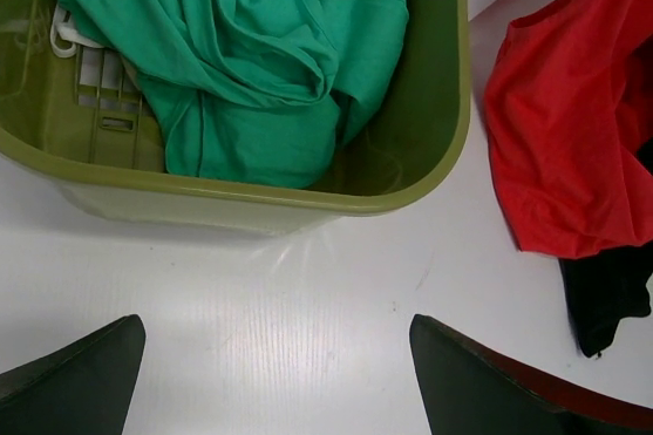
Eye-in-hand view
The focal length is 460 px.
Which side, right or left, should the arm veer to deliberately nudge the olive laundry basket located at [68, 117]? left
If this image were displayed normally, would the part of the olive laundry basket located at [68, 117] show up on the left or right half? left
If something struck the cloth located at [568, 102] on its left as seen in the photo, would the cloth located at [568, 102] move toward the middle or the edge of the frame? the edge
